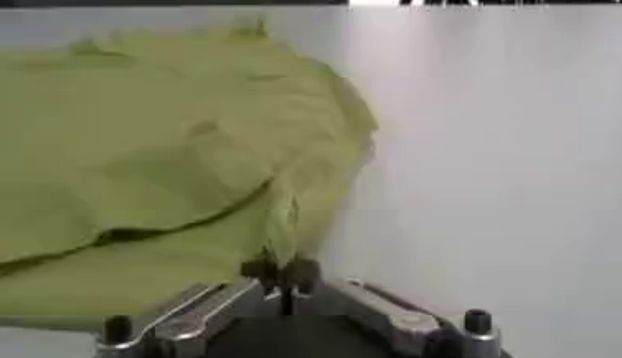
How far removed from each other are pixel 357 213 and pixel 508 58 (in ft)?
0.790

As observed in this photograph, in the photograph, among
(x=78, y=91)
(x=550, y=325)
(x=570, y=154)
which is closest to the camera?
(x=550, y=325)

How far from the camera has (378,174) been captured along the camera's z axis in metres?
0.310

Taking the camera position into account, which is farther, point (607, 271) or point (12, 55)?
point (12, 55)

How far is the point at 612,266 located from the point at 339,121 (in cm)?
17.5

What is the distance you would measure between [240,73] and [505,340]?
0.923 ft

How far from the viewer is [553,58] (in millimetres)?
444

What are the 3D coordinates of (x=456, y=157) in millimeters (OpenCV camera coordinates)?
(83, -13, 325)

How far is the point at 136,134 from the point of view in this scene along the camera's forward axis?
35.6cm

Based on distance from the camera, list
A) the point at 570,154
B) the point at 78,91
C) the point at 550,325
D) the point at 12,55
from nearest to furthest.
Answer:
1. the point at 550,325
2. the point at 570,154
3. the point at 78,91
4. the point at 12,55

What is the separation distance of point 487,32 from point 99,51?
345 millimetres

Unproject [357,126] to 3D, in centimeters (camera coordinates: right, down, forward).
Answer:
(2.9, -3.4, 35.4)

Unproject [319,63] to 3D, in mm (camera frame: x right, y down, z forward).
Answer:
(6, -91, 428)

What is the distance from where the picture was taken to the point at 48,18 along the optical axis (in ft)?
1.851

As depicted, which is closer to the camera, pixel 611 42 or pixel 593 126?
pixel 593 126

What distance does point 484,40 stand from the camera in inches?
18.99

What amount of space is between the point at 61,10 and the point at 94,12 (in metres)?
0.044

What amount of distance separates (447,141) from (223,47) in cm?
22.0

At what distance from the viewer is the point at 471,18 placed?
1.738ft

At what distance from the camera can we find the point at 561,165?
1.036ft

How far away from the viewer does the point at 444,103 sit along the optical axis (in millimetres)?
382

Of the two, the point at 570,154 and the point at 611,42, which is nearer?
the point at 570,154

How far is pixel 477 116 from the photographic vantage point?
1.200 feet
